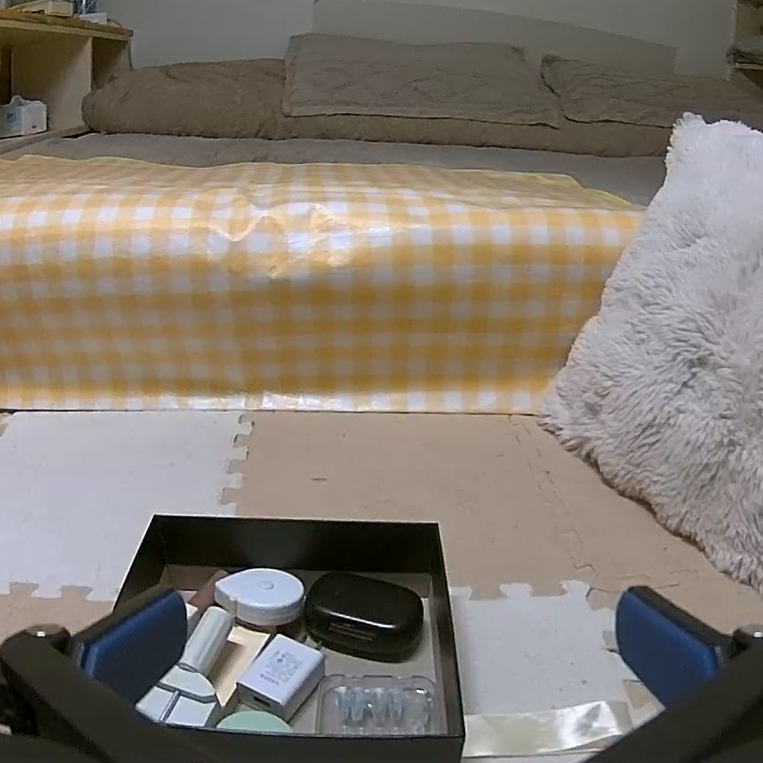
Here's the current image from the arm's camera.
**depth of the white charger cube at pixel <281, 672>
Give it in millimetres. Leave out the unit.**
378

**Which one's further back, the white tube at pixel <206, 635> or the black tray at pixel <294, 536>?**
black tray

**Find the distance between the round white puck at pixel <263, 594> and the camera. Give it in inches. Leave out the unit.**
16.6

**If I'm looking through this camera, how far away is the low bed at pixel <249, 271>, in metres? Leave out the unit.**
0.618

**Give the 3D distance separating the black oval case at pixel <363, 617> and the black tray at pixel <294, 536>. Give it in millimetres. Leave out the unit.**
74

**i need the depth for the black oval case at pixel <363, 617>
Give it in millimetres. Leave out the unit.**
416

